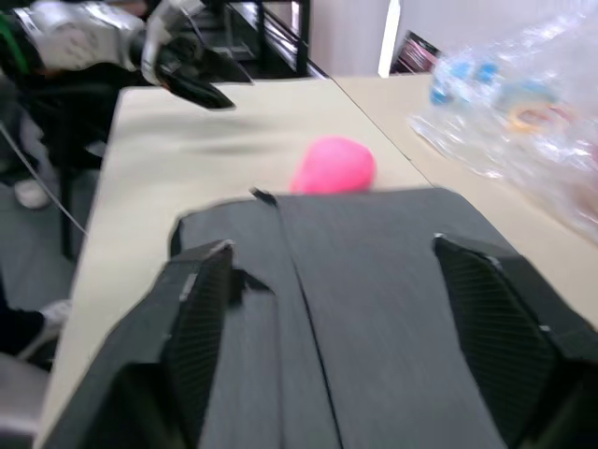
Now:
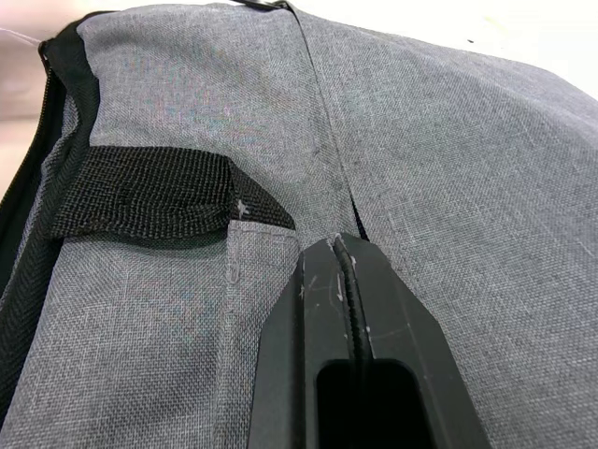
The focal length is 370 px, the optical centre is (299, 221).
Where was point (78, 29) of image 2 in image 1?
[178, 235]
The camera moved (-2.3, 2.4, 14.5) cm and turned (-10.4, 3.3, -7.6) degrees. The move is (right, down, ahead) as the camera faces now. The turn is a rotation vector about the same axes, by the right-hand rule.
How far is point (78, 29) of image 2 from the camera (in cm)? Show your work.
In image 1: (178, 235)
Lens distortion: small
With the camera's turn undone = (178, 235) rotated by (10.4, -3.3, 7.6) degrees = (156, 149)
Disparity in y = 149 - 29 = 120 px
Pixels from centre = 149 - 221 = -72 px
Depth = (focal length * move down - pixels from centre * move ahead) / disparity = (370 * 2.4 - (-72) * 14.5) / 120 = (888 - (-1044)) / 120 = 1932 / 120 = 16.1 cm
